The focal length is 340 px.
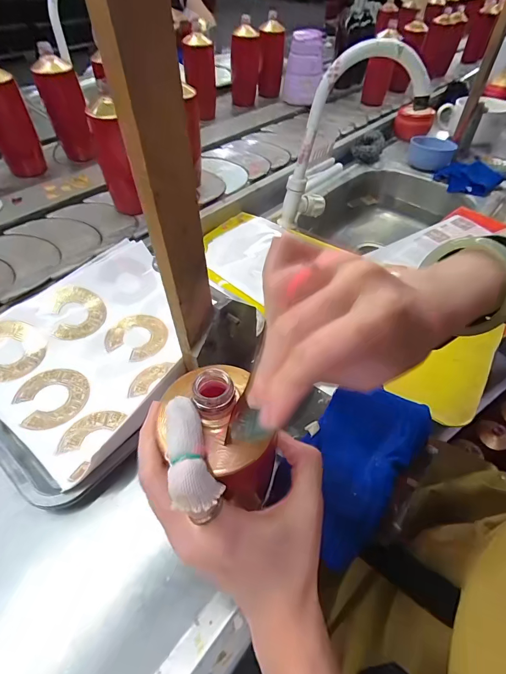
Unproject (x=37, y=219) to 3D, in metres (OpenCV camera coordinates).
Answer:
(-0.406, -0.222, 0.631)

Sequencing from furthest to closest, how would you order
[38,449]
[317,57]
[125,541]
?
[317,57] > [38,449] > [125,541]

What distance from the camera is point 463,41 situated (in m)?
1.66

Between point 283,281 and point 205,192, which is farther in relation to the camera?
point 205,192

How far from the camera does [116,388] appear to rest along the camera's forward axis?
423 millimetres

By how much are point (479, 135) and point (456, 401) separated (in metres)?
0.96

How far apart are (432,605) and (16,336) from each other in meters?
0.55

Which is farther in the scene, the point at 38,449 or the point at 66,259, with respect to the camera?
the point at 66,259

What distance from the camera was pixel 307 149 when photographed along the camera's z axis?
578mm

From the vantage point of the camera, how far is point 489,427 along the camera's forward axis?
86.2cm

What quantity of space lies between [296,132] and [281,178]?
29.5 centimetres

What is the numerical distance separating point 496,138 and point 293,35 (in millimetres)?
681

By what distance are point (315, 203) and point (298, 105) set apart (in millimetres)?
629

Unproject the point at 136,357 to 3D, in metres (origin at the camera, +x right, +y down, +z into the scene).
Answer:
(-0.158, 0.027, 0.457)

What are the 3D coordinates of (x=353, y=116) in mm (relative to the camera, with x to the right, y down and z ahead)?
(315, -693, 1053)

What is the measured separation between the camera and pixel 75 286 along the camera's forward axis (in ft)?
1.64

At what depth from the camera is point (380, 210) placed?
0.89 meters

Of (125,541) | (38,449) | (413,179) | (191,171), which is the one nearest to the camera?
(191,171)

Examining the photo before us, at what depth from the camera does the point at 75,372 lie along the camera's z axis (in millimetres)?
436

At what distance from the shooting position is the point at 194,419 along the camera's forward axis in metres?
0.20

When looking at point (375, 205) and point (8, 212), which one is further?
point (375, 205)

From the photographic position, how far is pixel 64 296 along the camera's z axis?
48.9 centimetres

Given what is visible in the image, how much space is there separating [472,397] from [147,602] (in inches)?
16.08
